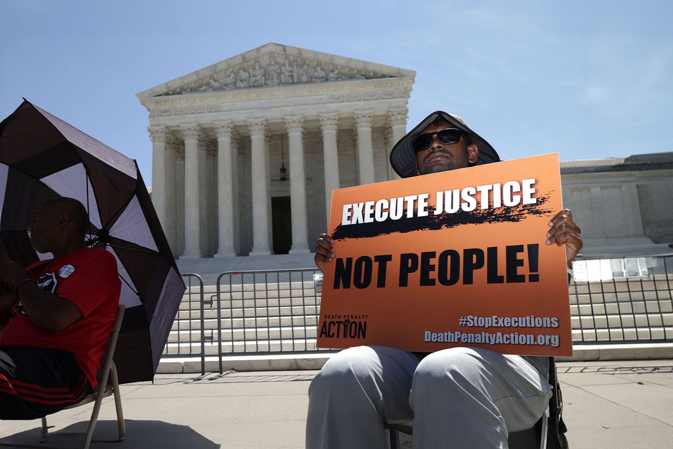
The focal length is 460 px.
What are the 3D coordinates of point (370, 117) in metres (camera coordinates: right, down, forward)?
(1.99, -6.31, 26.89)

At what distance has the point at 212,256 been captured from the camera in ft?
95.7

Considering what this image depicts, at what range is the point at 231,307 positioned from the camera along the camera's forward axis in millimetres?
7902

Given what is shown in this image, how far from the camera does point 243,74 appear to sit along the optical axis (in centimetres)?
2778

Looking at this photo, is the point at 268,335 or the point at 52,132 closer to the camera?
the point at 52,132

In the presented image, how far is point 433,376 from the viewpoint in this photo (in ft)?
5.62

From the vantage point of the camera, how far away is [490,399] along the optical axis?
1.71 metres

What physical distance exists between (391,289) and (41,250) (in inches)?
87.6

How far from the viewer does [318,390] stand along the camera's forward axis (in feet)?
6.11

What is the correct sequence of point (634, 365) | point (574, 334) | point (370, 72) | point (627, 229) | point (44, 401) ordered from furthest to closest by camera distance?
point (370, 72) > point (627, 229) > point (574, 334) > point (634, 365) > point (44, 401)

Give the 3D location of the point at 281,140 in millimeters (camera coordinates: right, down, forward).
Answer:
(-3762, -5747, 31156)

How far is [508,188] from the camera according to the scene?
7.43 feet

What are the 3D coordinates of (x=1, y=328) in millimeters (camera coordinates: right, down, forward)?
(-2180, 673, 2977)

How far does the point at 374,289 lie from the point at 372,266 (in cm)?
13

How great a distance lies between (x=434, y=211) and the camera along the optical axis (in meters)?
2.41

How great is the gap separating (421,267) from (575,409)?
272cm

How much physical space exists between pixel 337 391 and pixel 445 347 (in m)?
0.58

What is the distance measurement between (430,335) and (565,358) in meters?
6.01

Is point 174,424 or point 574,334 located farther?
point 574,334

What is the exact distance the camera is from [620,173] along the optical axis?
2125cm

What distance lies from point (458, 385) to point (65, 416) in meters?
4.03

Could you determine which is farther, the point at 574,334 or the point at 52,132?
the point at 574,334

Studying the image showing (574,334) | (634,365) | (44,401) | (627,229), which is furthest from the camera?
(627,229)
